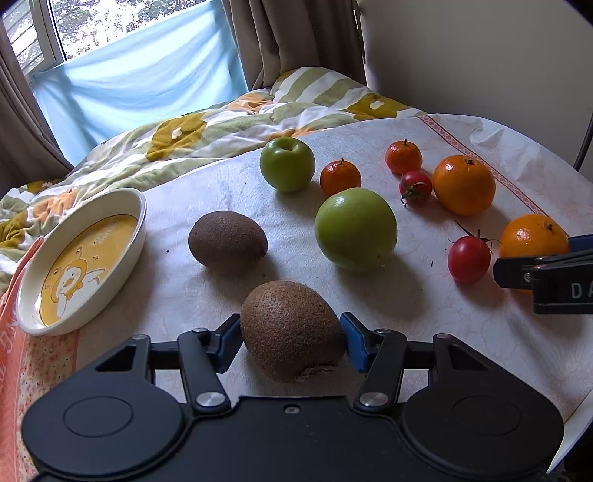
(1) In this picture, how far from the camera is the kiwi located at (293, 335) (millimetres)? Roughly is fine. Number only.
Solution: 117
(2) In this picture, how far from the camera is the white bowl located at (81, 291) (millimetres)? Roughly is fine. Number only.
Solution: 220
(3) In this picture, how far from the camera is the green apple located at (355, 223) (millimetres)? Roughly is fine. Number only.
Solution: 166
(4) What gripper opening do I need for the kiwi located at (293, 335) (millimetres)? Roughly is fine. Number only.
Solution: 45
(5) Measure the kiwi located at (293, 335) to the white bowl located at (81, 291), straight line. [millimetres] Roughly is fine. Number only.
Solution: 238
